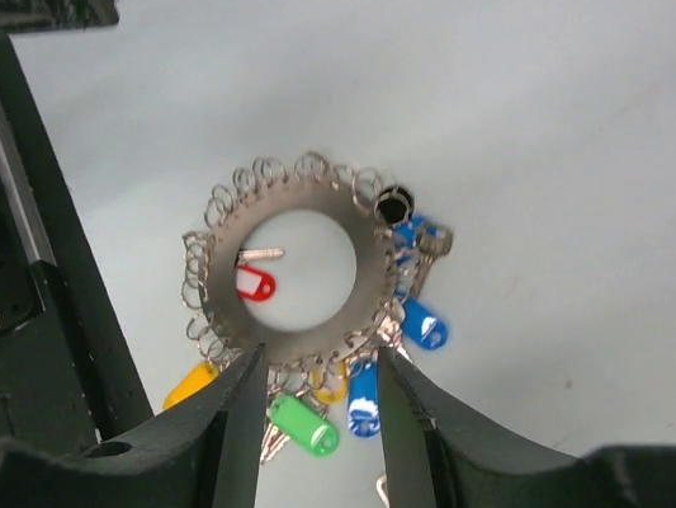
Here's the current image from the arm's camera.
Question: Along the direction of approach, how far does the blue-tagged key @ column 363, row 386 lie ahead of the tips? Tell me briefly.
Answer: 0.071 metres or so.

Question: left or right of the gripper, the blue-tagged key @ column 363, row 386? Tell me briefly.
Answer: Right, judging by the image.

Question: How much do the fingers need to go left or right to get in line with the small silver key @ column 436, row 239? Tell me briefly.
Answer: Roughly 0.075 metres right.

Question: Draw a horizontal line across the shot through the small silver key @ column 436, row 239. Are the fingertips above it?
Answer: No.

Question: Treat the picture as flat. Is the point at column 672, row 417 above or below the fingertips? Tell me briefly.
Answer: In the picture, the point at column 672, row 417 is below the fingertips.

